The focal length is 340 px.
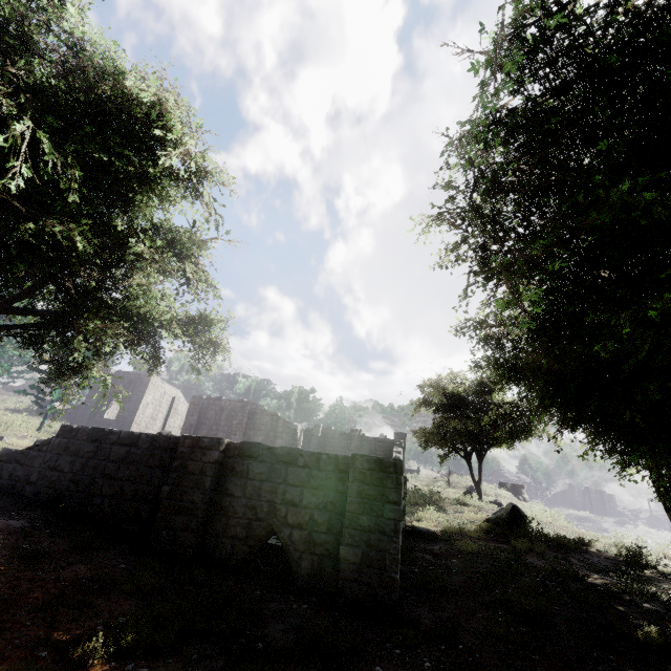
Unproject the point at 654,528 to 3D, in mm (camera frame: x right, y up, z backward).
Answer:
(63338, -38377, -66562)

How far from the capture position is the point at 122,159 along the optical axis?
650 cm

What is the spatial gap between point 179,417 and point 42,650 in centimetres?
3858

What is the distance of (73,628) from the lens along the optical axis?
5.05 metres

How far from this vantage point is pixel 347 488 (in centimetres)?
826

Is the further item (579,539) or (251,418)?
(251,418)

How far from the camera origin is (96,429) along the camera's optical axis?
10656 mm

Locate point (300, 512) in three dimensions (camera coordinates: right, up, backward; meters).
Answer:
(-0.89, -4.49, -8.52)

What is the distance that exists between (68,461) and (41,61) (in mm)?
10278

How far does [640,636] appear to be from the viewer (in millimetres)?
5895

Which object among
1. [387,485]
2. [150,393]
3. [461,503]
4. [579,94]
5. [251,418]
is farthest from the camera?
[150,393]

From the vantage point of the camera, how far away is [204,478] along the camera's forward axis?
901cm

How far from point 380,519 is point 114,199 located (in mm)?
9151

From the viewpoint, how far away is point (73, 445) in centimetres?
1059

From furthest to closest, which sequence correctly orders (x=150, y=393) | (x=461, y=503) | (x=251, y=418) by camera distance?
(x=150, y=393)
(x=251, y=418)
(x=461, y=503)

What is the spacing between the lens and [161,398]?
36188mm

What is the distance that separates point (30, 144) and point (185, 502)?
27.2ft

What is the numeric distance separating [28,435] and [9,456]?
466 inches

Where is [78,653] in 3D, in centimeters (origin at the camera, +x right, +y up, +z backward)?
(-350, -433, -457)

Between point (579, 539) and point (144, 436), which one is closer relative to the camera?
point (144, 436)

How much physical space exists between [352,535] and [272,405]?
183ft

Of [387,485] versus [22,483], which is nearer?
[387,485]

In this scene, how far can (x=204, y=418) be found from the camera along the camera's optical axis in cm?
3192
